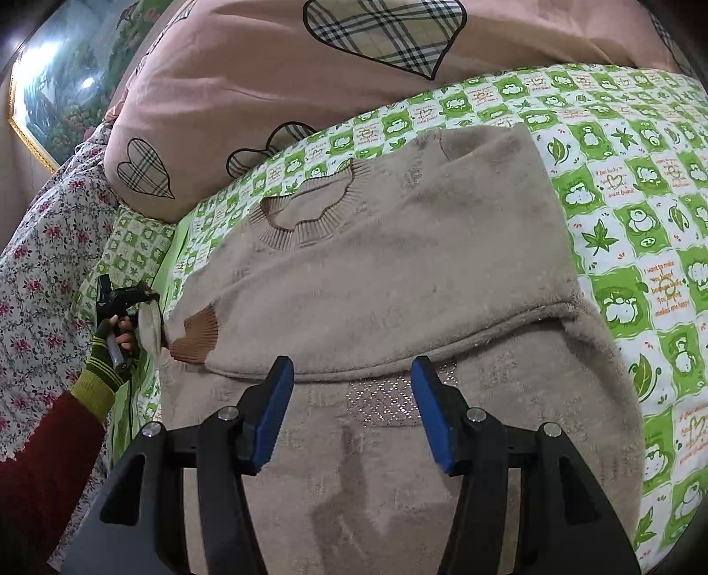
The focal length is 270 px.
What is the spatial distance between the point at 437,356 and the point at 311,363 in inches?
4.00

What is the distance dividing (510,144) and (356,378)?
0.736ft

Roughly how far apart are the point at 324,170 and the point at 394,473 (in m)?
0.342

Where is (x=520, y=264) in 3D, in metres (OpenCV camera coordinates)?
(0.110, -0.018, 0.151)

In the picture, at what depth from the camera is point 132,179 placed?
18.92 inches

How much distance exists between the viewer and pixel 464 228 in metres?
0.190

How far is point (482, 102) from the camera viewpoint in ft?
0.778

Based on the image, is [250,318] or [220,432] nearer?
[220,432]

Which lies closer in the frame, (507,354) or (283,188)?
(507,354)

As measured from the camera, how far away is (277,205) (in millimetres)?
342

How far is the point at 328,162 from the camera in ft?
1.090

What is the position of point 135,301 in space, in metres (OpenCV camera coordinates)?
(-0.456, 0.020, 0.441)

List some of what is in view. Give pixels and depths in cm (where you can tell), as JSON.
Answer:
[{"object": "small beige knit sweater", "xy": [398, 274], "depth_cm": 20.9}, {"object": "floral fabric", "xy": [40, 266]}]

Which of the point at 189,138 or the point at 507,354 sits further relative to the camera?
the point at 189,138

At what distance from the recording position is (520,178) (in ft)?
0.549

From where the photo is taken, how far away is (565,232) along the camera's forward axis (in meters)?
0.133

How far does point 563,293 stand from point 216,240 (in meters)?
0.471

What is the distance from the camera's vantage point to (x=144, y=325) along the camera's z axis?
375 millimetres
